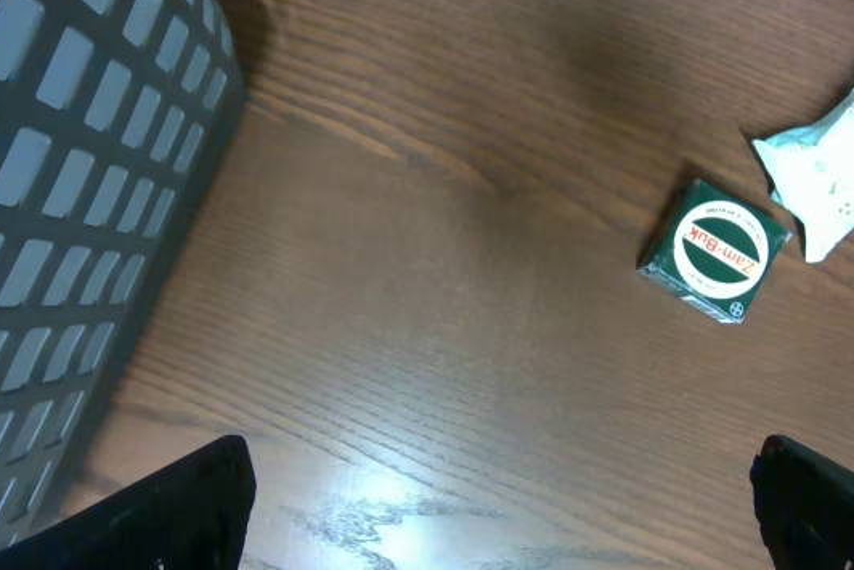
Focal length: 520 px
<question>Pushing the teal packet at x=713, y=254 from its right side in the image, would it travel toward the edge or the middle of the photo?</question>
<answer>the middle</answer>
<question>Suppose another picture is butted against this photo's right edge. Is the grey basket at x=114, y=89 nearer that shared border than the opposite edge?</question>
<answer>no</answer>
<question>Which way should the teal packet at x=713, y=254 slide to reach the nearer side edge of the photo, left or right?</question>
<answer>right</answer>
